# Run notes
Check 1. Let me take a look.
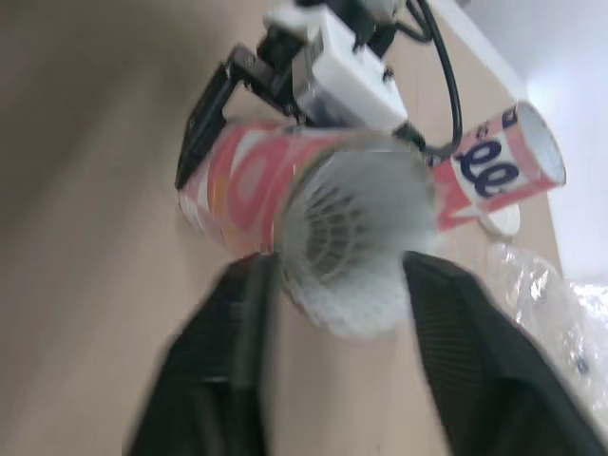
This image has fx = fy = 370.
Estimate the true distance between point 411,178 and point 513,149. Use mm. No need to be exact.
165 millimeters.
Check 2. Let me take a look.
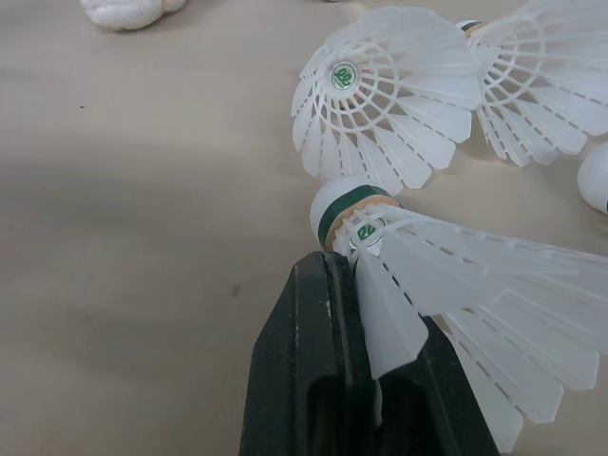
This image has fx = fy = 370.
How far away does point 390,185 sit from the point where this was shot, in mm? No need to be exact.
161 millimeters.
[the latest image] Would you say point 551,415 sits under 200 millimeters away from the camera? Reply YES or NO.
YES.
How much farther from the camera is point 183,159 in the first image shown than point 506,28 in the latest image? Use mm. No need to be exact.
47 millimeters.
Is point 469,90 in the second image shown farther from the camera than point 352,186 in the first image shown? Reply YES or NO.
YES.
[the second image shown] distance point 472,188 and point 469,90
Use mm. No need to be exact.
44 millimeters.
